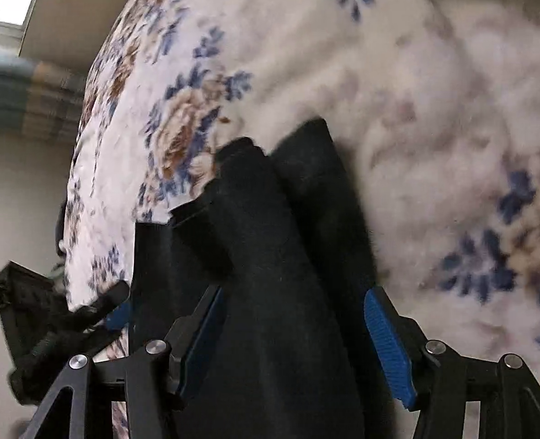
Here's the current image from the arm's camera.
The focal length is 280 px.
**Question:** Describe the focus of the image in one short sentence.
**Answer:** The image is somewhat soft and blurry, especially toward the edges.

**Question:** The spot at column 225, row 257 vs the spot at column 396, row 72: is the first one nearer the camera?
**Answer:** no

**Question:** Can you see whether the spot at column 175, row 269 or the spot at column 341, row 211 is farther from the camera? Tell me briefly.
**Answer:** Farther: the spot at column 175, row 269

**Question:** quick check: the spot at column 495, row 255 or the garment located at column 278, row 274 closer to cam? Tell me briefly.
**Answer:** The spot at column 495, row 255 is in front.

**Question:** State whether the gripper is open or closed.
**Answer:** It looks open

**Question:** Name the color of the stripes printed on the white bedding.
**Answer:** It has a blue floral print, not stripes

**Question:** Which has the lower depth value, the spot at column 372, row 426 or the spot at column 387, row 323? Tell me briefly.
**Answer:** I'd say the spot at column 387, row 323.

